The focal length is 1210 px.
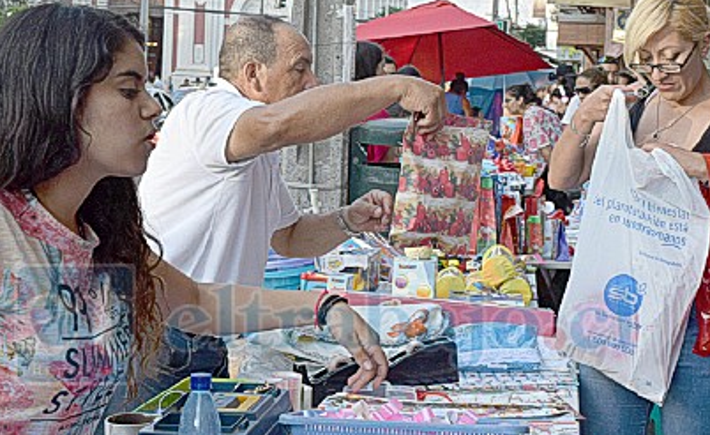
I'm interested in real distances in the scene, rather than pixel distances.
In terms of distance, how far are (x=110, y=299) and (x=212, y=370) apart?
4.03ft

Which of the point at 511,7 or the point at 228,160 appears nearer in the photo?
the point at 228,160

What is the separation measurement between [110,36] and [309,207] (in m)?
5.01

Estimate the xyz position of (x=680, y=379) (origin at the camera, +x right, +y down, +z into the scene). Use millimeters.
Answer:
(896, 444, 3355)

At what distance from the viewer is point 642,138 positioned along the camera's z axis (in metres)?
3.67

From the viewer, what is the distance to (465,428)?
2352 millimetres

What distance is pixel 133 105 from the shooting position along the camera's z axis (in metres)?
2.04

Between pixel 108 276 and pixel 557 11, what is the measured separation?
44.5m

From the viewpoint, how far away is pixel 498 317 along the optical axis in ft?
13.5

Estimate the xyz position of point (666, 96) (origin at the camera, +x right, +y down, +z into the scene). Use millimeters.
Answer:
(933, -362, 3630)

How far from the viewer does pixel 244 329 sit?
2585mm

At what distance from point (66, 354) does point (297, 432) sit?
67 cm

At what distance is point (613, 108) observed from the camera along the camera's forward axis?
11.5 feet

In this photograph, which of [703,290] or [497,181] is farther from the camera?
[497,181]

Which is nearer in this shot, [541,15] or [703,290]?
[703,290]

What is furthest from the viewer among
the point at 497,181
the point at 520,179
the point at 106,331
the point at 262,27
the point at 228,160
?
the point at 520,179

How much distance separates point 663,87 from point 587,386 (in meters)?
0.91

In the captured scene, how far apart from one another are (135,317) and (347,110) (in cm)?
97

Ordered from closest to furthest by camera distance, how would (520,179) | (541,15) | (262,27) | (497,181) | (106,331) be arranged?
1. (106,331)
2. (262,27)
3. (497,181)
4. (520,179)
5. (541,15)

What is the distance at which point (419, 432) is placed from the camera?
7.81ft

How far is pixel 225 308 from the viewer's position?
8.43 ft

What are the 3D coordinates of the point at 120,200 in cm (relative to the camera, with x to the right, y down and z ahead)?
(-43, -3, 221)

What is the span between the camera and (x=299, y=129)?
296 cm
